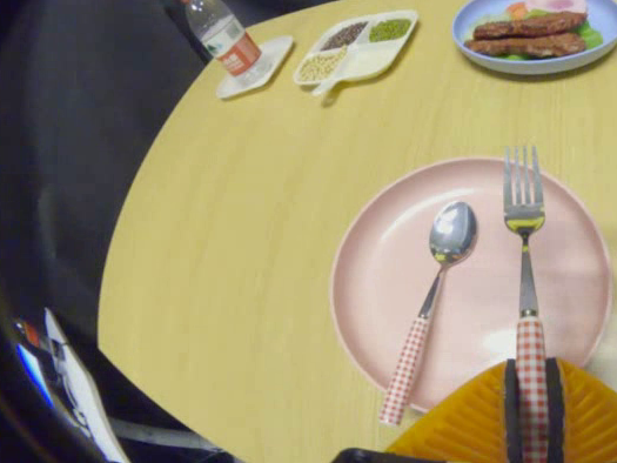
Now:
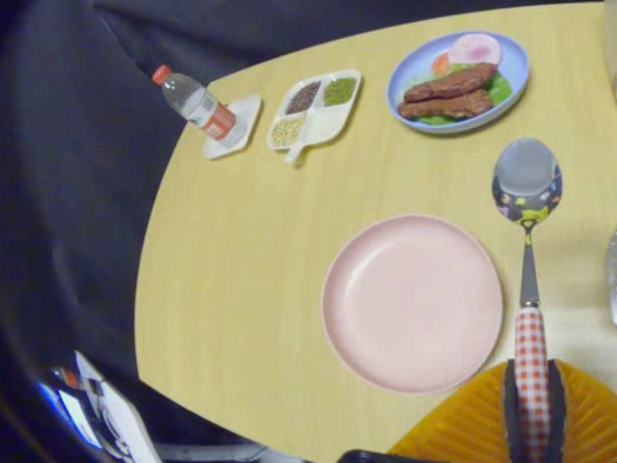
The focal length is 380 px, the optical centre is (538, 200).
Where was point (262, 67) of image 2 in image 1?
[300, 13]
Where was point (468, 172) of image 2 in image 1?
[550, 118]
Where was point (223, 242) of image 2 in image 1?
[216, 189]
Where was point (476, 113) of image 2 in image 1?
[566, 52]
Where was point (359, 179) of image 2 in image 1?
[404, 119]
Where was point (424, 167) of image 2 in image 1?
[494, 110]
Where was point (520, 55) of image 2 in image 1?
[610, 8]
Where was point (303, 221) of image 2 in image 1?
[322, 166]
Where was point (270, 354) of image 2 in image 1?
[247, 336]
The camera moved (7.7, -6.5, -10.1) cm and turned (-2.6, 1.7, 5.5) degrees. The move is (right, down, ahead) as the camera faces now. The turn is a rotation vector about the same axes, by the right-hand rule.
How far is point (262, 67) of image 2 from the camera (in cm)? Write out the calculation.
Same point in image 1: (300, 13)
Lens distortion: too large to triangulate
Estimated depth ≈ 60.4 cm
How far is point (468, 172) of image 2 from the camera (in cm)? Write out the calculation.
Same point in image 1: (550, 118)
Lens distortion: too large to triangulate
Estimated depth ≈ 44.6 cm
